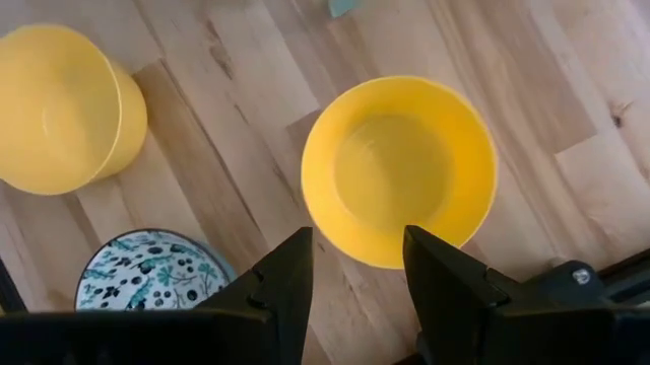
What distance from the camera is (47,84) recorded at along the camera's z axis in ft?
0.872

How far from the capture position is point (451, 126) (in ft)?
0.727

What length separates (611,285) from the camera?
228 millimetres

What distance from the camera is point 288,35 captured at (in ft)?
0.832

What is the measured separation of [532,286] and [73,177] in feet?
1.177

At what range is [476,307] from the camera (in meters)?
0.062

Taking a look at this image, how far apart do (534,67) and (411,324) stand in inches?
8.31

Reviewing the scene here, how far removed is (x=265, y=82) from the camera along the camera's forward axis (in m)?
0.257

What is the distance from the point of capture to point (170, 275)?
0.263 m

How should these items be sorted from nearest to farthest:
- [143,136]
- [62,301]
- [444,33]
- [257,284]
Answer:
[257,284] → [444,33] → [143,136] → [62,301]

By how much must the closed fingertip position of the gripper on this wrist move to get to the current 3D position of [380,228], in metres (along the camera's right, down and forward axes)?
(0.027, 0.016, 0.139)

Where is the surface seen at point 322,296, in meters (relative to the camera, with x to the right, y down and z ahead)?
(-0.006, 0.090, 0.260)

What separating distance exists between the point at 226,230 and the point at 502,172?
217 millimetres

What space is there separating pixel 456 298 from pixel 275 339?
0.038m

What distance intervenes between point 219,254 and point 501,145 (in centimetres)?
23.3

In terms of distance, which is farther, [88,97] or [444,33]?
[88,97]

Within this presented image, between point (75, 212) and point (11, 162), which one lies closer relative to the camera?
point (11, 162)

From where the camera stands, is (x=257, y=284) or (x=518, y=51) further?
(x=518, y=51)

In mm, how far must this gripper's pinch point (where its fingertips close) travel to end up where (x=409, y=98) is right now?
140

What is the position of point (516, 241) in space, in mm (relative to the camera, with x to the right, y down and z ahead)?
(137, 43, 241)

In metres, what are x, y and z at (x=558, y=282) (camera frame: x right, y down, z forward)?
(0.152, 0.066, 0.217)

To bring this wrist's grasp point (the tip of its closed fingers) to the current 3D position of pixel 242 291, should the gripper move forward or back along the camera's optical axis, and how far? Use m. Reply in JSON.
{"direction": "back", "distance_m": 0.045}

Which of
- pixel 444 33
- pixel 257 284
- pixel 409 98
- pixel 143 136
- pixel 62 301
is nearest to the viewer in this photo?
pixel 257 284

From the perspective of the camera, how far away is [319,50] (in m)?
0.251

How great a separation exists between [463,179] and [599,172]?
0.100 metres

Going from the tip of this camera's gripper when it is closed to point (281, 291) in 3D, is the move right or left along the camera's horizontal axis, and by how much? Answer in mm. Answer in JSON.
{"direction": "left", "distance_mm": 20}

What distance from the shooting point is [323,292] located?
260 mm
